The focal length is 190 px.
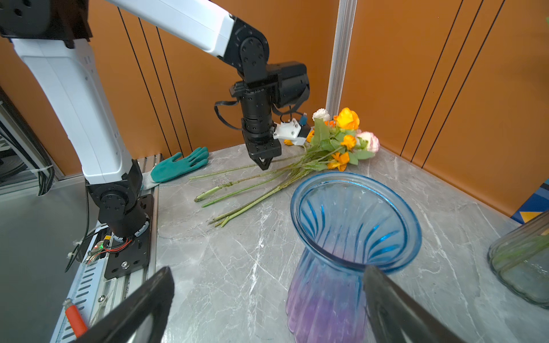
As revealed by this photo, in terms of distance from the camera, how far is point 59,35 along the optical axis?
22.5cm

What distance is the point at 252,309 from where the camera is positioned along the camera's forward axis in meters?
0.303

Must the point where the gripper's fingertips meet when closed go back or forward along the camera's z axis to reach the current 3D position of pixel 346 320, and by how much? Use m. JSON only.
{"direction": "forward", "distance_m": 0.097}

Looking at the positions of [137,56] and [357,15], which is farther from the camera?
[357,15]

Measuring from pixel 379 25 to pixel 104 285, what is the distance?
3.045ft

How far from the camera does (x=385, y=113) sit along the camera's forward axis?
0.671 meters

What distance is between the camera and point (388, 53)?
608 millimetres

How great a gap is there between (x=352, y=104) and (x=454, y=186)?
0.423 m

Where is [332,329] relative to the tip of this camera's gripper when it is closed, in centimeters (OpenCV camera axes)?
(6.7, 10.9, 10.8)

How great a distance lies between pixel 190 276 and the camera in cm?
34.6

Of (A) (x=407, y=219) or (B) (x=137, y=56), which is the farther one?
(B) (x=137, y=56)

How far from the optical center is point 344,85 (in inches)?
31.58

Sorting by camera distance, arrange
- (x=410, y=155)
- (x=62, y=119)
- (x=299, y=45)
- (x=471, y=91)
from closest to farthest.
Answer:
(x=62, y=119)
(x=471, y=91)
(x=410, y=155)
(x=299, y=45)

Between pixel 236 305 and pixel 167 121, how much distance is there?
566 mm

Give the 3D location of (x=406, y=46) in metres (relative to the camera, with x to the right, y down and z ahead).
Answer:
(0.401, -0.327, 0.558)

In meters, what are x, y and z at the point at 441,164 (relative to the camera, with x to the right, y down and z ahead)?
(0.500, -0.008, 0.555)

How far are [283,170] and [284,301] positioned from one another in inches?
13.04

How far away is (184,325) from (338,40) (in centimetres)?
89.6

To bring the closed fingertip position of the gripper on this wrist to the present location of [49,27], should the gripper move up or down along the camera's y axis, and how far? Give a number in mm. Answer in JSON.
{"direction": "up", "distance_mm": 196}

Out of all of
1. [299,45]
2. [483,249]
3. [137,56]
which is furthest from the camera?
[299,45]

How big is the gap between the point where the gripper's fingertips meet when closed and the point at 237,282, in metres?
0.282

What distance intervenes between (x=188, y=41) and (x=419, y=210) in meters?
0.562

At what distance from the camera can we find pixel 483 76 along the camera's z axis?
43.5 centimetres

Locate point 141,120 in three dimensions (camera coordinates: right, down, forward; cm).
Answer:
(-40.8, -13.9, 61.8)

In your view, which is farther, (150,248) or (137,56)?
(137,56)

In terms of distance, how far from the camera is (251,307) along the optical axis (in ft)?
0.999

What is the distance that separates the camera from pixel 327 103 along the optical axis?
0.868 m
